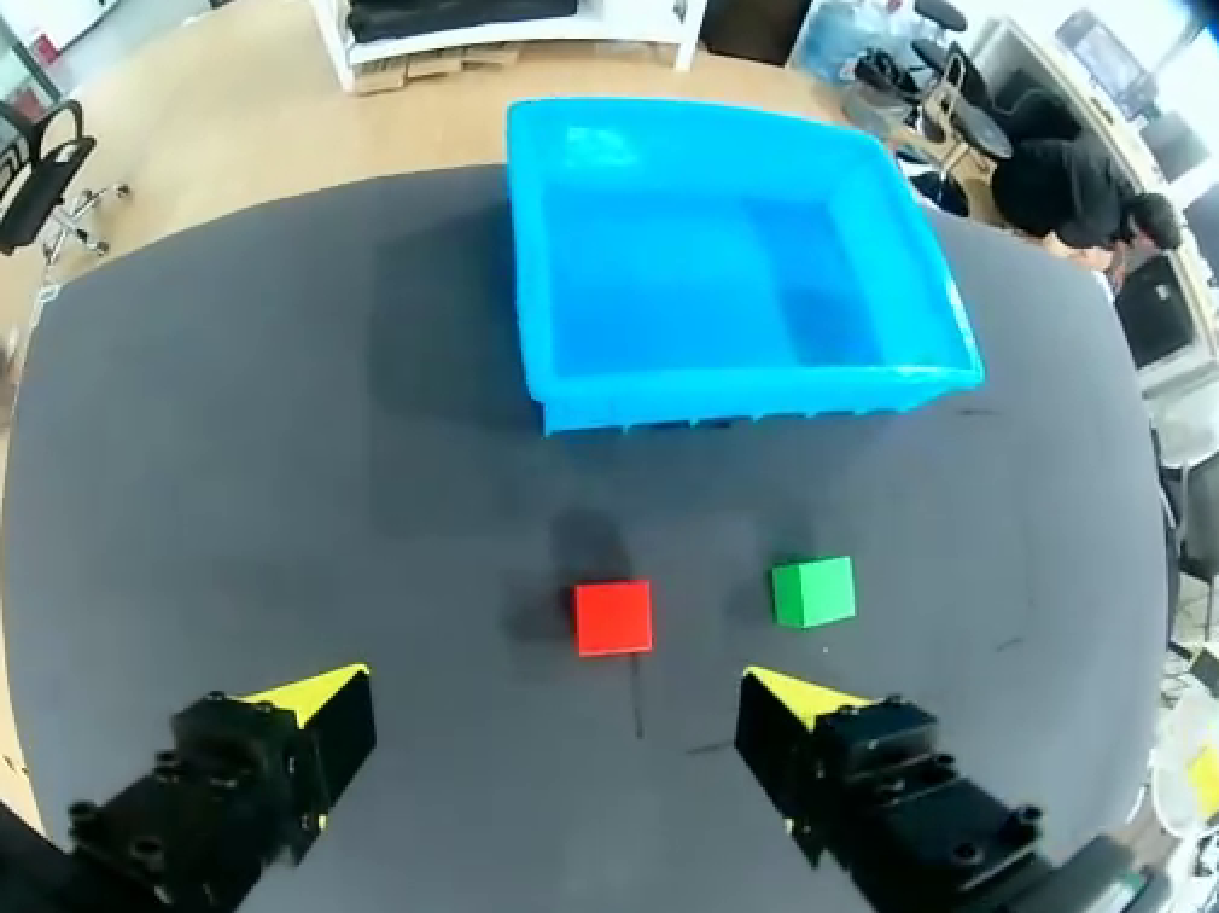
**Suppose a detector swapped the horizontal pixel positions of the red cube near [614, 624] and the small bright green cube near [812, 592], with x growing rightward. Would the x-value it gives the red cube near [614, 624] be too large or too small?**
Too large.

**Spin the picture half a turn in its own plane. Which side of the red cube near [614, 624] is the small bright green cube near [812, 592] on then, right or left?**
Left.

